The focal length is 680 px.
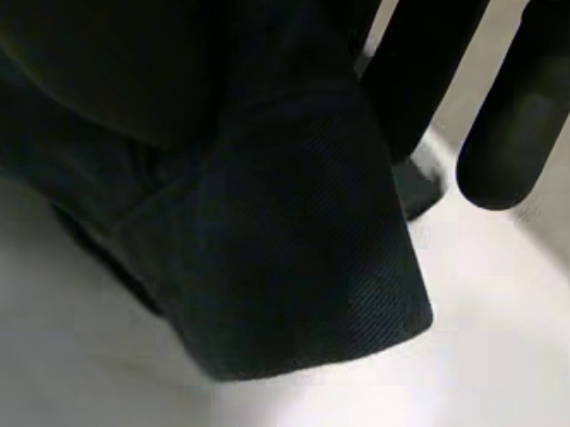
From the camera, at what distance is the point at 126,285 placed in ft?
0.78

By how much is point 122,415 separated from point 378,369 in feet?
0.46

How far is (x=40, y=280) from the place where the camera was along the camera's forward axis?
0.21 m

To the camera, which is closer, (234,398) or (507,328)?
(234,398)

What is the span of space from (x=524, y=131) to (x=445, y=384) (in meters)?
0.24

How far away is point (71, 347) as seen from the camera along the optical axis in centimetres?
20.6

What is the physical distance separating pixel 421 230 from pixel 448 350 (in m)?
0.11

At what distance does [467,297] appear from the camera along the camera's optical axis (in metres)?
0.43

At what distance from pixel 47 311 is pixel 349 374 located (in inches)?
5.29

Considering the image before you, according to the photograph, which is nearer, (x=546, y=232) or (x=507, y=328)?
(x=507, y=328)

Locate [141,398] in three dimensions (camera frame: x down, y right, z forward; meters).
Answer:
(0.057, -0.044, 0.210)

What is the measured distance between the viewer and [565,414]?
41.1 centimetres

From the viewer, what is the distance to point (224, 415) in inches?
8.96

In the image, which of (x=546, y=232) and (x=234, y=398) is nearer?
(x=234, y=398)

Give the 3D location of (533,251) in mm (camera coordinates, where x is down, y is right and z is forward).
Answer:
(34, 227, 619)

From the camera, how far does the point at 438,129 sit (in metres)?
0.67

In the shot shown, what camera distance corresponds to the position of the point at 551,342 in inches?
18.98
